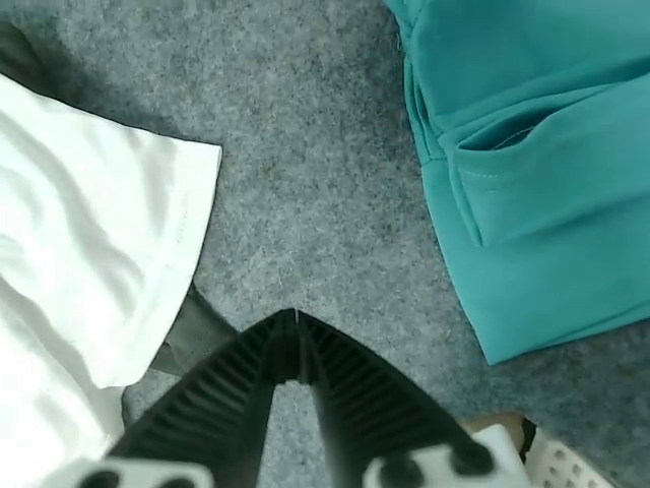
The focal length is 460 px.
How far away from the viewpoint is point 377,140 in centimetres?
21.8

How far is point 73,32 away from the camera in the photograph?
0.23 metres

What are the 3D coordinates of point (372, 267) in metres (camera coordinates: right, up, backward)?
(0.024, -0.012, -0.229)

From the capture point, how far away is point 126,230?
0.718ft

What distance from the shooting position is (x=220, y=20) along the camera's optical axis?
216 mm

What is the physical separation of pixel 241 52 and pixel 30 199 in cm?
11.7

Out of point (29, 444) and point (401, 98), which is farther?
point (29, 444)

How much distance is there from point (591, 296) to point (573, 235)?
0.100ft

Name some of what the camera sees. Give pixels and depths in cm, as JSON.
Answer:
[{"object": "white shirt", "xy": [80, 234], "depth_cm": 21.3}]

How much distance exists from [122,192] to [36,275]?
0.06 m

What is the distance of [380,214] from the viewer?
22.4 centimetres

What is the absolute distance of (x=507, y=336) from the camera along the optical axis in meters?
0.22

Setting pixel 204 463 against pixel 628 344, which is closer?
pixel 204 463

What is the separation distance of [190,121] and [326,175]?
0.07 meters

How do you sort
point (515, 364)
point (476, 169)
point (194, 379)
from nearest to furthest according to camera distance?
point (194, 379), point (476, 169), point (515, 364)

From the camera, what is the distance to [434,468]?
7.4 cm

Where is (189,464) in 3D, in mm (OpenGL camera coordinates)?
(-23, -37, -78)

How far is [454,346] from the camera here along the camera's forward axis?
22.9 cm
